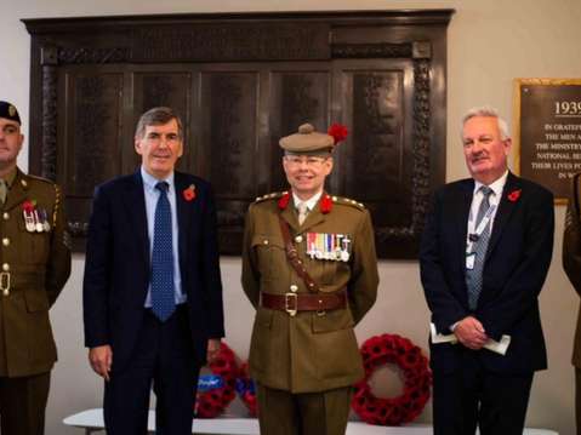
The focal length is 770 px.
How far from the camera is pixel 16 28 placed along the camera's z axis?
4.59m

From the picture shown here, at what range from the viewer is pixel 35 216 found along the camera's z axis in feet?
10.2

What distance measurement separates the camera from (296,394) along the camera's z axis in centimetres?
271

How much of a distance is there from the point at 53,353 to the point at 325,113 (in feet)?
6.34

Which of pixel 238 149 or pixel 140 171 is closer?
pixel 140 171

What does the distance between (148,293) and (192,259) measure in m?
0.20

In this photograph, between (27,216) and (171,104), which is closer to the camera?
(27,216)

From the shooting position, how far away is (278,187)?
14.0 feet

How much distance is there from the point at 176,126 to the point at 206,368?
1877 mm

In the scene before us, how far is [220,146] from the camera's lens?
432 centimetres

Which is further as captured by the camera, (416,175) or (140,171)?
(416,175)

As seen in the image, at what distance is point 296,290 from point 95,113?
2229 mm

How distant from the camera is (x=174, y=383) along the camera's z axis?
9.23 ft

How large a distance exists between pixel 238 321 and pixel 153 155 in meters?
1.75

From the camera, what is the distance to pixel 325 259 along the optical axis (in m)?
2.77

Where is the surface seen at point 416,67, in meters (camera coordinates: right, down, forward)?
(0.68, -0.81, 4.12)

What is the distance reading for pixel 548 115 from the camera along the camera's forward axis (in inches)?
161

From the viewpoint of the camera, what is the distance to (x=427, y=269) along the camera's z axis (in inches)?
110

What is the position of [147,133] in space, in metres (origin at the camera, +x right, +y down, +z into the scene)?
(-0.52, -0.30, 2.82)

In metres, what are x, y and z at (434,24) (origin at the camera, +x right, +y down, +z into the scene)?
(0.77, -1.03, 4.12)

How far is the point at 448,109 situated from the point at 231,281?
154 centimetres
